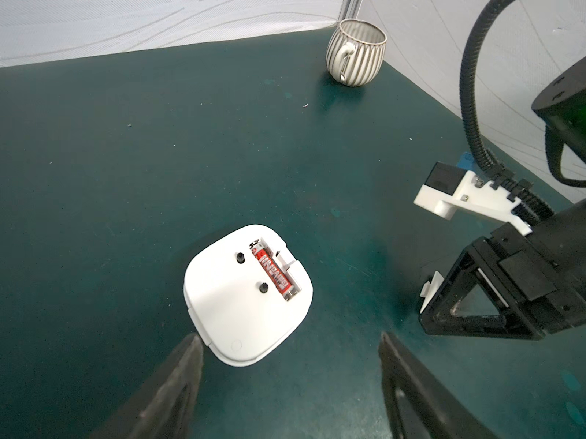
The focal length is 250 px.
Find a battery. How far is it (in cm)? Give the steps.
Pixel: (260, 252)
Opposite edges: (253, 242), (291, 296)
Size in pixels = √((291 − 253)² + (296 − 242)²) = 66 px
Actual size ≈ 5.3 cm
Depth = focal length × actual size / size in pixels = 250 × 5.3 / 66 = 20.1 cm
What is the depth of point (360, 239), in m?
0.284
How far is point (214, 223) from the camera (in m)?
0.255
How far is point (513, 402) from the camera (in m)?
0.224
